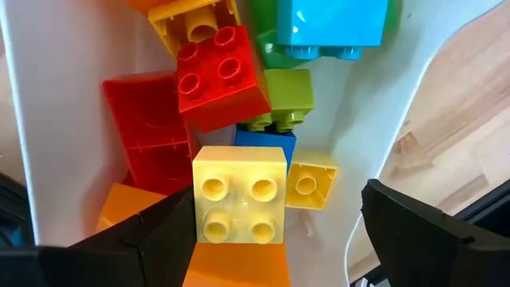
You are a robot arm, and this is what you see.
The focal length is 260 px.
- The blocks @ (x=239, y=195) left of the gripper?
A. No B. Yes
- B
